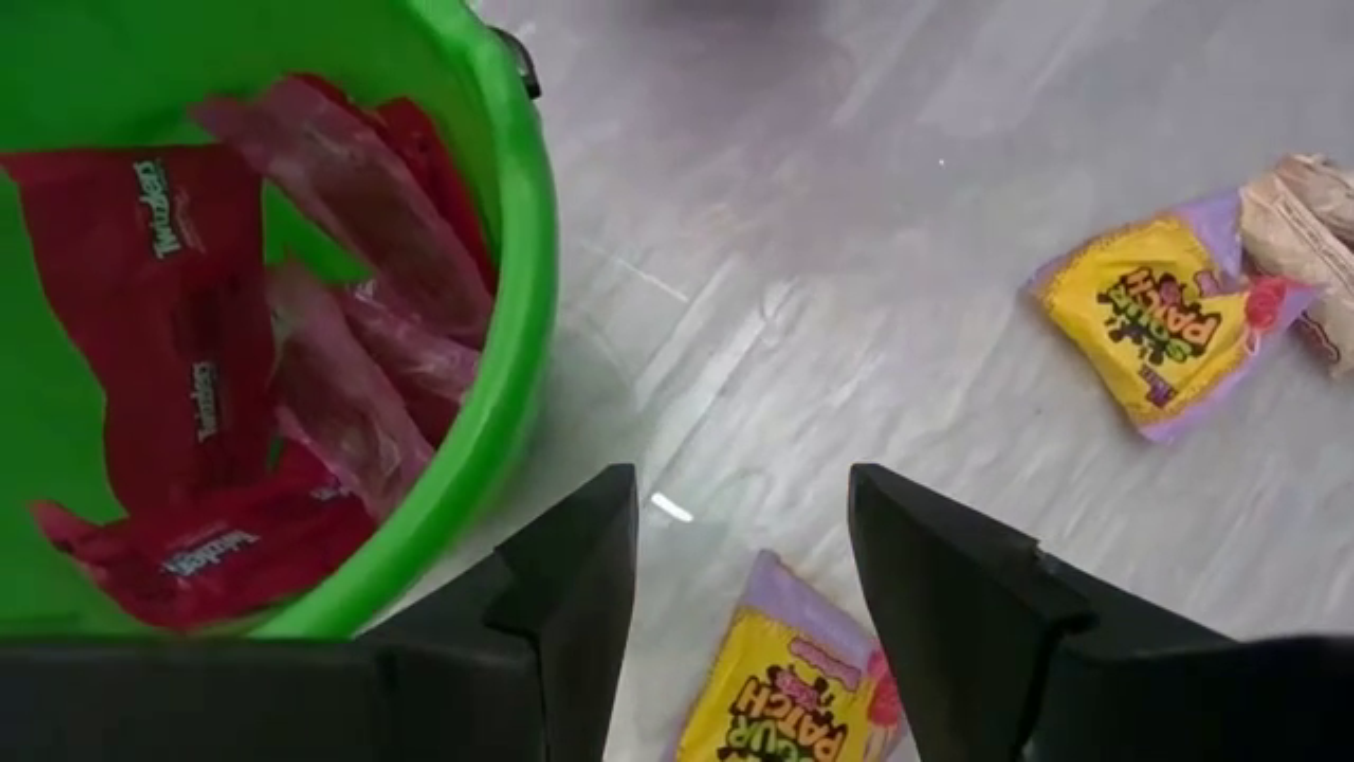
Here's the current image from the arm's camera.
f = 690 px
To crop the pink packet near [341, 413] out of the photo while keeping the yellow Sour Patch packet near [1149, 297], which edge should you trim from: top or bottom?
bottom
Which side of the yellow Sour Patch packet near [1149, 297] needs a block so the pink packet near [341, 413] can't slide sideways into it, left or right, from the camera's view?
left
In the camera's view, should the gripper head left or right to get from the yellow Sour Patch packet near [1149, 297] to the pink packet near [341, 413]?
left
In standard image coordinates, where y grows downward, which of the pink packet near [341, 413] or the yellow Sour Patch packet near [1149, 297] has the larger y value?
the pink packet
